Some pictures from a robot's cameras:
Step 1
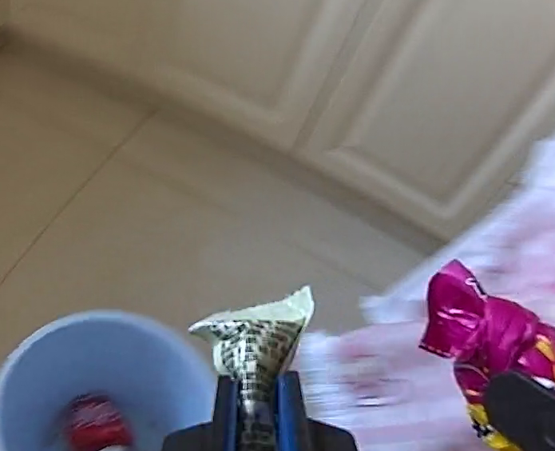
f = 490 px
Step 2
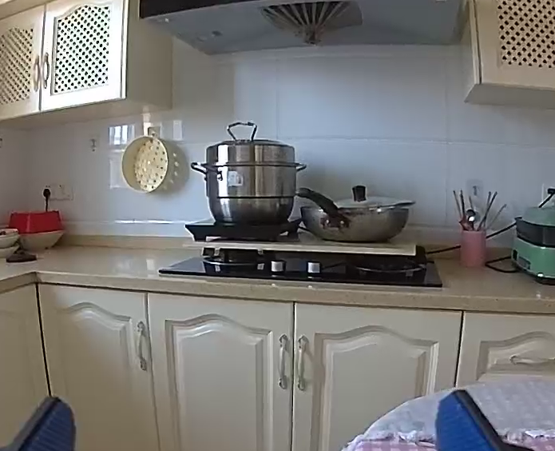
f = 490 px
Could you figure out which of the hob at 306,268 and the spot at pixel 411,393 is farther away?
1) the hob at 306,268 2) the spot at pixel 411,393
1) the hob at 306,268
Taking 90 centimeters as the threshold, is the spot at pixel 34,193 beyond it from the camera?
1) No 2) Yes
2) Yes
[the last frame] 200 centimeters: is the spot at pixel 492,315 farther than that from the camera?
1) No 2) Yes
1) No
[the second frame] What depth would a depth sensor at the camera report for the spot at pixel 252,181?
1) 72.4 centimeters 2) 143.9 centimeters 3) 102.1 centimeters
2) 143.9 centimeters
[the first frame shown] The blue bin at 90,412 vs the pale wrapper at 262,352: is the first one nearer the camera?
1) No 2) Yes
1) No
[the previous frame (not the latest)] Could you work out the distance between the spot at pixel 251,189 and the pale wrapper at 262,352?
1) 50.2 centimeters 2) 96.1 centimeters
2) 96.1 centimeters
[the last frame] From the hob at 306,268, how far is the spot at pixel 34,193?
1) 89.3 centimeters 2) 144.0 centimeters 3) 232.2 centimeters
2) 144.0 centimeters
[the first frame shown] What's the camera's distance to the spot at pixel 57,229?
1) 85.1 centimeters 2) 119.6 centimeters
1) 85.1 centimeters
